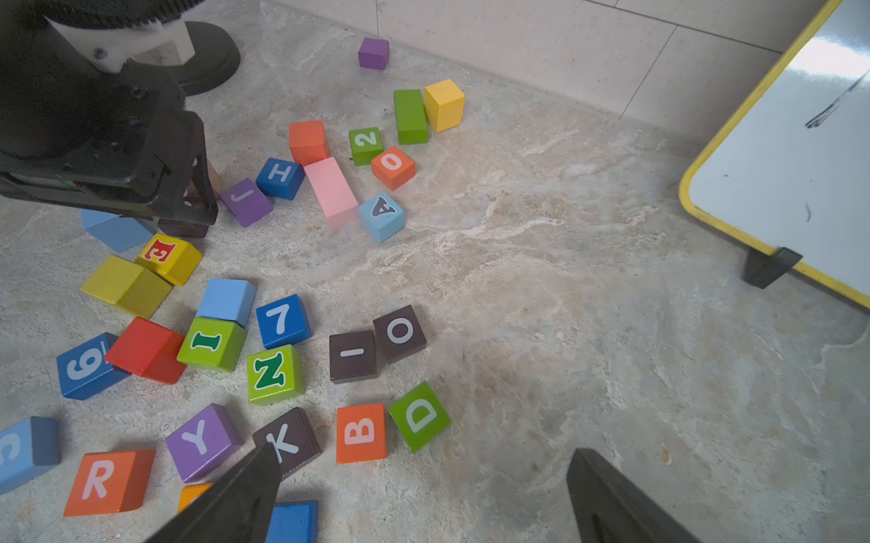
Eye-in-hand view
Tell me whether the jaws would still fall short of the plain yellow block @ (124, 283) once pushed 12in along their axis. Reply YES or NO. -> NO.
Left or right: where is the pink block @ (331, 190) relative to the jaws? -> Left.
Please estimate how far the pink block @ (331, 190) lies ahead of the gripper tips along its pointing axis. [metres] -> About 0.215m along the axis.
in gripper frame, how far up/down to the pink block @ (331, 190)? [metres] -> Go 0.039m up.
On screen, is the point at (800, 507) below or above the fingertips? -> In the picture, the point at (800, 507) is below the fingertips.
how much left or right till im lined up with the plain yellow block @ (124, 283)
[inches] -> Around 8.2in to the left.
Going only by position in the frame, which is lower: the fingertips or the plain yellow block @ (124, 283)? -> In the frame, the fingertips appear lower than the plain yellow block @ (124, 283).
